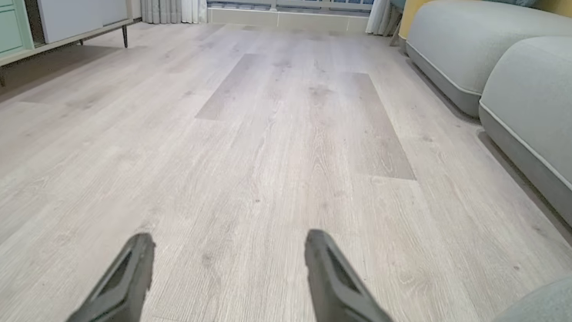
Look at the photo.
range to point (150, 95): 1665 mm
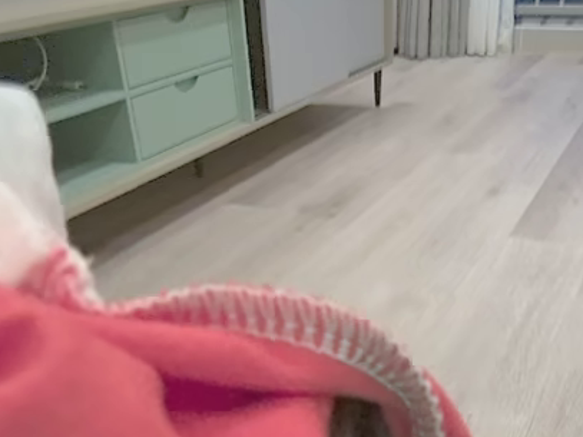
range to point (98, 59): 1551 mm
